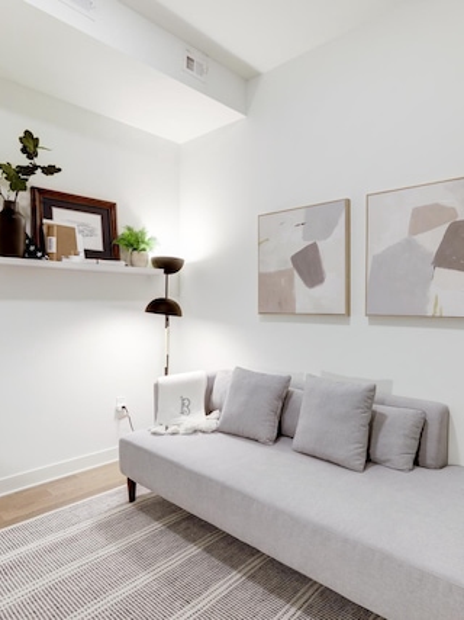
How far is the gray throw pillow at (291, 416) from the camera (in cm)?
249.8
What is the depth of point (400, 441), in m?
2.072
